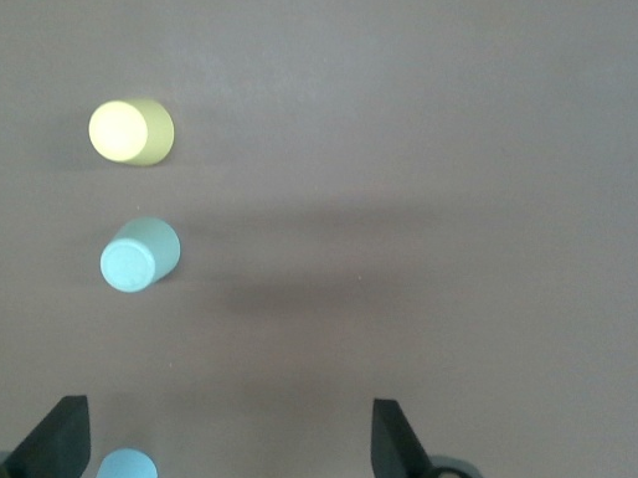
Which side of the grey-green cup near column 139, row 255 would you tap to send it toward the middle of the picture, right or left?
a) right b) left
b
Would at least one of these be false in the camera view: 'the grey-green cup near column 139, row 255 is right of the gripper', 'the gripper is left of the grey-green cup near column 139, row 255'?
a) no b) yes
b
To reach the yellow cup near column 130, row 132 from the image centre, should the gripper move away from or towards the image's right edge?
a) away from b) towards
a
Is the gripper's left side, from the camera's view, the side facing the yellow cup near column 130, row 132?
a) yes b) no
a
